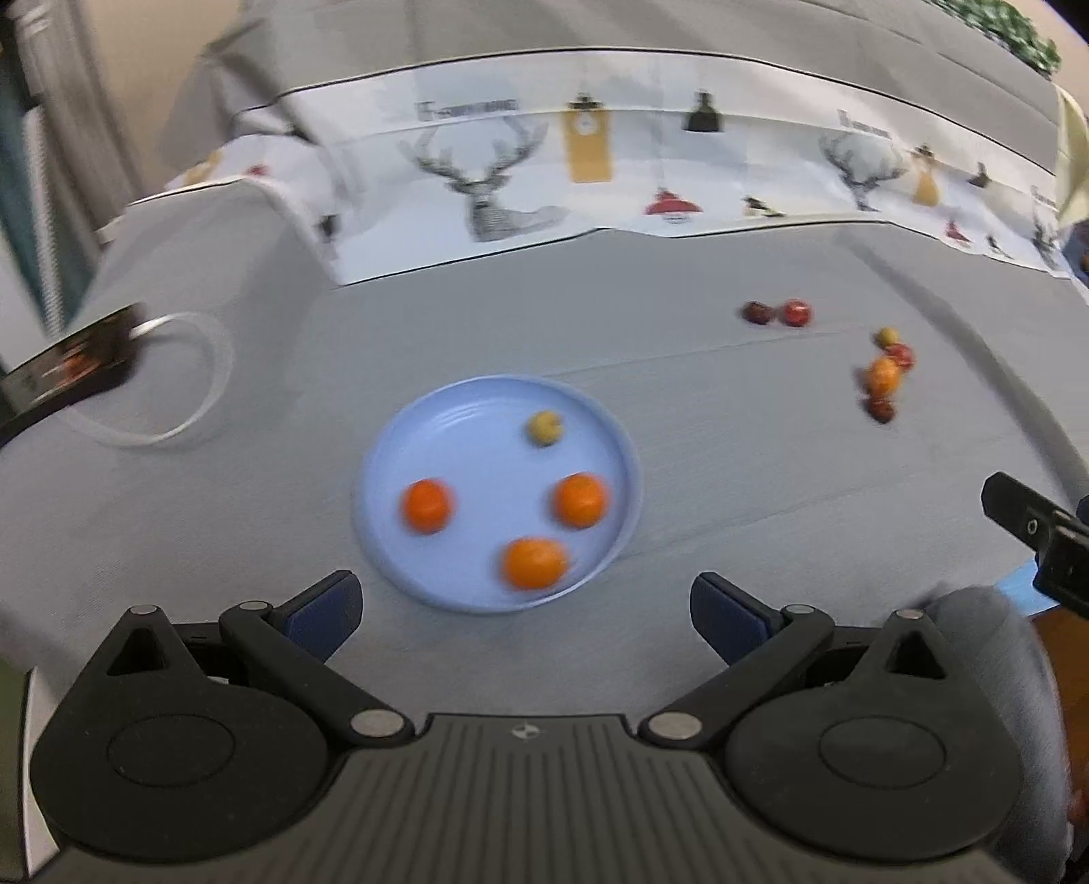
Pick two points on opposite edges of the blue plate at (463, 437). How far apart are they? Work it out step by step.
Actual span ≈ 20.2 cm
Opposite edges: (354, 505), (640, 483)
Apparent span = √((640 − 354)² + (505 − 483)²) = 287 px
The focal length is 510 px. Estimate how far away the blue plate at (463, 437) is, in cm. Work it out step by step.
Distance from the camera = focal length × actual span ÷ apparent span = 510 × 20.2 ÷ 287 = 35.9 cm
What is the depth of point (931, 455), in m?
0.37
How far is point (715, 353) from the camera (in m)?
0.46
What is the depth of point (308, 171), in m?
0.50
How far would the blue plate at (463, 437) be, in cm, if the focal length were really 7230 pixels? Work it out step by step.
Distance from the camera = focal length × actual span ÷ apparent span = 7230 × 20.2 ÷ 287 = 508.9 cm
